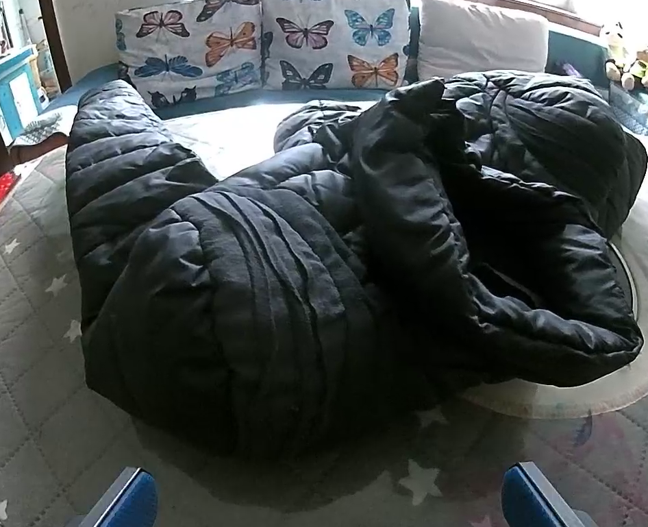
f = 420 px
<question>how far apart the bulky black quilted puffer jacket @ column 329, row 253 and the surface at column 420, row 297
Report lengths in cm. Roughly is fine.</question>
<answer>5</answer>
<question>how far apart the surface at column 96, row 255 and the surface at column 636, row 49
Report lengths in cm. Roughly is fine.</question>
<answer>300</answer>
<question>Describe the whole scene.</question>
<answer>A crumpled black puffer jacket lies on a pale quilted cover with white stars, partly over a round, light-coloured piece. Behind it are cushions, some printed with colourful butterflies and one plain and pale, with a plush toy at the right. Two blue-and-grey gripper tips show at the bottom of the view.</answer>
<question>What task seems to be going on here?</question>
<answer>The gripper seems to be about to handle the black jacket, perhaps to fold or move it.</answer>
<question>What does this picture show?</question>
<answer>A black quilted puffer jacket lies bunched up on a padded, star-patterned surface, with the tips of a gripper at the bottom edge.</answer>
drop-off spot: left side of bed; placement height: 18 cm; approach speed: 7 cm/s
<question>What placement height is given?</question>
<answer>The placement height is 18 cm.</answer>
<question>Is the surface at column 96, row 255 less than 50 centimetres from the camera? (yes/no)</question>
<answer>Yes.</answer>
